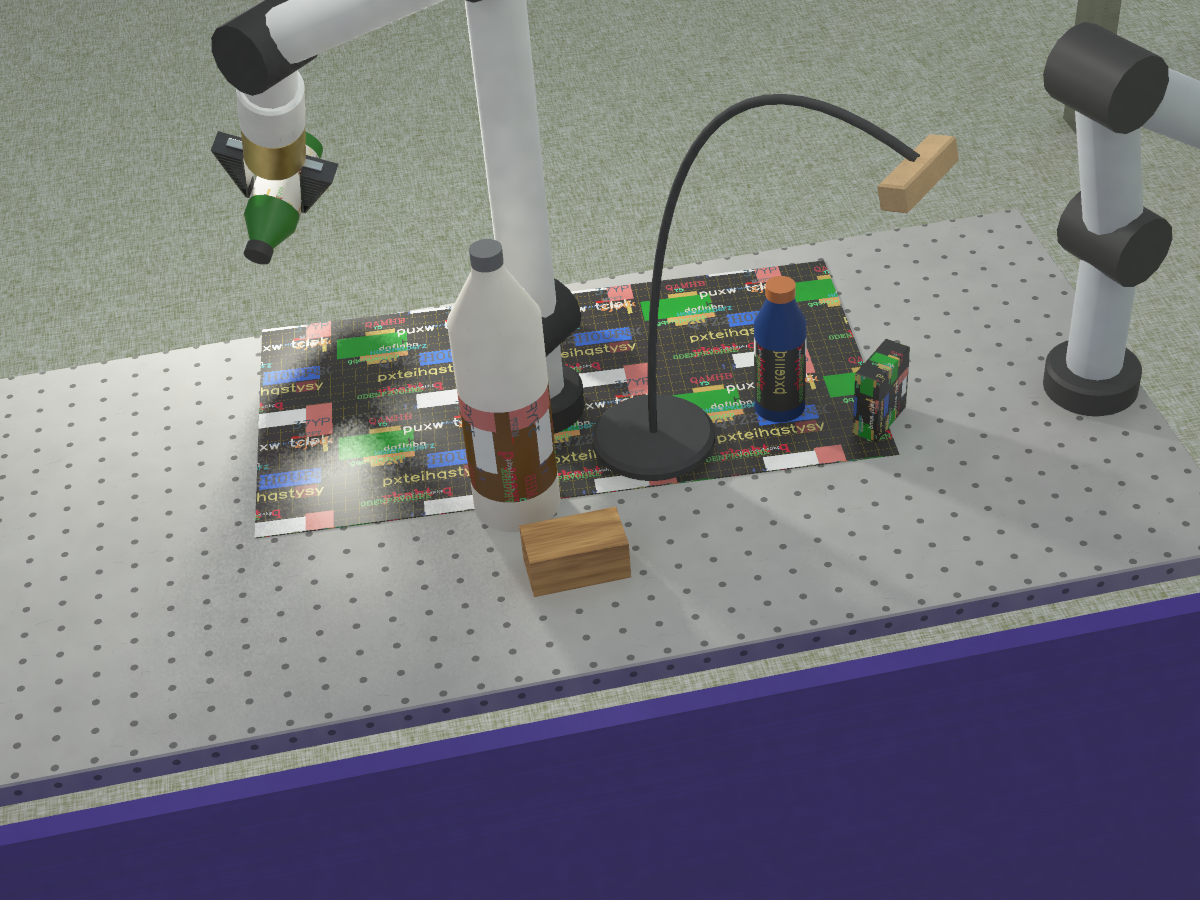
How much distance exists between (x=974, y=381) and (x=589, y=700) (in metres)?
0.81

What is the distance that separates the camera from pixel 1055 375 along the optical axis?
6.018 ft

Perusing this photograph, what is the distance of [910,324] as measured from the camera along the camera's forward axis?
1970mm

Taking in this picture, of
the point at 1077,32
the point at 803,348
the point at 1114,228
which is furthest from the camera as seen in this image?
the point at 803,348

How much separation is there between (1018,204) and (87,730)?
7.280 ft

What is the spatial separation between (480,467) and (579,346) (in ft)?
1.02

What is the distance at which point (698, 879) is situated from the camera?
5.189 ft

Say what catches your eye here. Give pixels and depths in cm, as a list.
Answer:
- bottle [780, 354]: 179.5 cm

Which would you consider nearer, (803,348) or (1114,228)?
(1114,228)

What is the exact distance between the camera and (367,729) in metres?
1.60

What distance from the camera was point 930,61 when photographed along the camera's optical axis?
3.71m

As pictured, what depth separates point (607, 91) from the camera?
369.7 cm

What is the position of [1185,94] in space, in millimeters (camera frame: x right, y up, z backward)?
(537, 326, -1614)

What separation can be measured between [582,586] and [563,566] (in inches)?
1.40

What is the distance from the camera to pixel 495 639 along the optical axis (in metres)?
1.65

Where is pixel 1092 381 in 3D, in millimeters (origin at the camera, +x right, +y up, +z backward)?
(510, 71, -1822)

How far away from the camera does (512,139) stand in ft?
5.39

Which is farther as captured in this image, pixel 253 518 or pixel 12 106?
pixel 12 106
